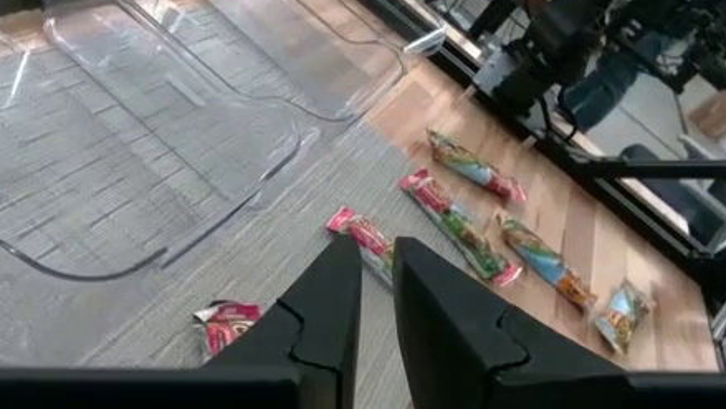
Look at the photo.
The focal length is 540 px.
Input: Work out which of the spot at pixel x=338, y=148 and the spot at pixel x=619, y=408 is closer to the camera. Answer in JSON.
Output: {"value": "spot at pixel x=619, y=408"}
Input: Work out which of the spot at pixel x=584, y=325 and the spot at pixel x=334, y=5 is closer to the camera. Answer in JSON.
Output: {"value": "spot at pixel x=584, y=325"}
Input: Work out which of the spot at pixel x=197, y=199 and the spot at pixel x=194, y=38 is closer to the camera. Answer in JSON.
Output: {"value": "spot at pixel x=197, y=199"}
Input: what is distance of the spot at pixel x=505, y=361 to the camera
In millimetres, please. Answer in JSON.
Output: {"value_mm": 63}
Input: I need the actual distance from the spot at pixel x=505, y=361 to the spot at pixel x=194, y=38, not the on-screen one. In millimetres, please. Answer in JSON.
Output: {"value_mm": 488}
